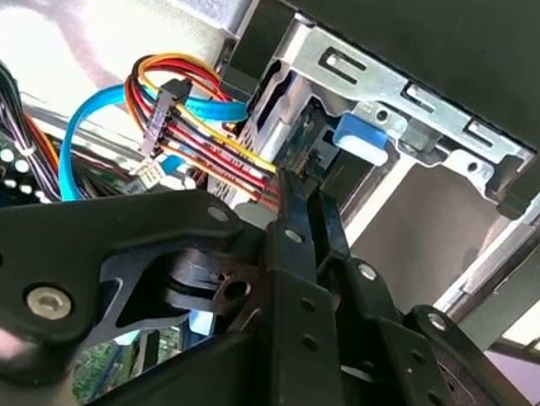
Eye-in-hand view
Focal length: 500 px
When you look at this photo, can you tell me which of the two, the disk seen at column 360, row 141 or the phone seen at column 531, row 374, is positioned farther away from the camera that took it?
phone
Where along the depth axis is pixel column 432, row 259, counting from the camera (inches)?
8.6
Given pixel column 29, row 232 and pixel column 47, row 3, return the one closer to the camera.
pixel column 29, row 232
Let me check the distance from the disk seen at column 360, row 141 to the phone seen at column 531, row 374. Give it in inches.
16.3
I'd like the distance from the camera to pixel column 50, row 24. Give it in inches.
11.0
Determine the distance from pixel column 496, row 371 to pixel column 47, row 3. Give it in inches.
10.9
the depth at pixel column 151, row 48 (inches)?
11.4
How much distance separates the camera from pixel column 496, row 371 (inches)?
4.2
